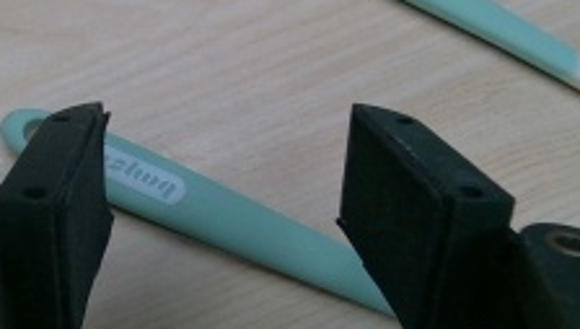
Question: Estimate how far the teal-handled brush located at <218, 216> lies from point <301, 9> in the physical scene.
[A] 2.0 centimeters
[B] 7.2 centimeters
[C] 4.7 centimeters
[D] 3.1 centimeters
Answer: B

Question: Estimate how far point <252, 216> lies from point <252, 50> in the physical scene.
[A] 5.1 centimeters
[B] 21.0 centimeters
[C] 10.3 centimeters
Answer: A

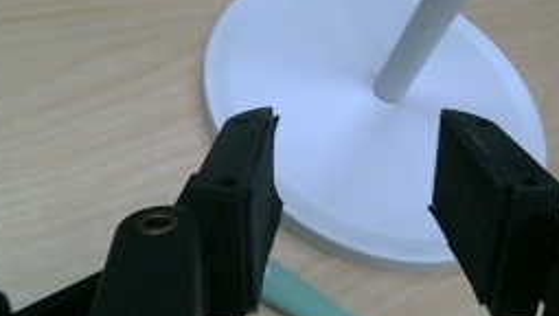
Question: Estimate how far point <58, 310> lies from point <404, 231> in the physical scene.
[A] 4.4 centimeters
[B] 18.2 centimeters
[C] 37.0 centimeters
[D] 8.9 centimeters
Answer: B

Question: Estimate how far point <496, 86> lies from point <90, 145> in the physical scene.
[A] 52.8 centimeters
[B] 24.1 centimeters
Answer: B

